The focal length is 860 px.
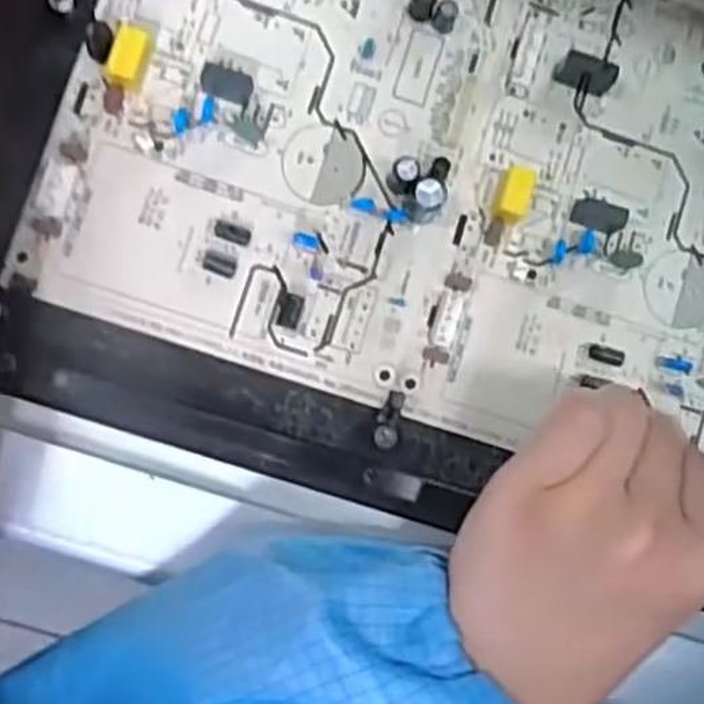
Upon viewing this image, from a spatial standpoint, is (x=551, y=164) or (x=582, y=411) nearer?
(x=582, y=411)

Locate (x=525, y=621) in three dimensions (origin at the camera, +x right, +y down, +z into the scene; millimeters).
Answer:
(49, 77, 241)

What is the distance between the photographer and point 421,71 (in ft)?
1.074

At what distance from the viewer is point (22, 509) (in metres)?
0.295

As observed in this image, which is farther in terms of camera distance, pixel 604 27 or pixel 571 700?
pixel 604 27

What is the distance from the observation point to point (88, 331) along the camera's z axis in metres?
0.308

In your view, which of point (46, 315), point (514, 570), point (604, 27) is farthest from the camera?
point (604, 27)

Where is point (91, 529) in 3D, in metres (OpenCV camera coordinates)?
(-0.153, 0.105, 0.509)

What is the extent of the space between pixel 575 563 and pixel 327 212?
0.507 feet

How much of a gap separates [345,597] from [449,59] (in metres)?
0.204

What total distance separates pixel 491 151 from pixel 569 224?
4.0 centimetres

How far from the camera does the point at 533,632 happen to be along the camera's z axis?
9.49 inches

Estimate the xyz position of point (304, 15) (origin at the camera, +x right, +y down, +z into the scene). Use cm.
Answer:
(-1.7, -12.5, 32.5)

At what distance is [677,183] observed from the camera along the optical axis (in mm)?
334

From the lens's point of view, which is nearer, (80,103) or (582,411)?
(582,411)

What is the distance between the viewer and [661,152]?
0.334m

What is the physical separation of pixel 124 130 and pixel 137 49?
0.095ft

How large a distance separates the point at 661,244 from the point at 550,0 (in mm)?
104

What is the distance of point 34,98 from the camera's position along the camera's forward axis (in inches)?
12.19

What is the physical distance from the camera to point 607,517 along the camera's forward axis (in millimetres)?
240

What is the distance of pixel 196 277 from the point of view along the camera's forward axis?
0.313 meters

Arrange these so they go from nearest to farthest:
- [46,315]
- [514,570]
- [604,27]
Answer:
[514,570]
[46,315]
[604,27]

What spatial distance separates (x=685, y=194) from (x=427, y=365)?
122 mm
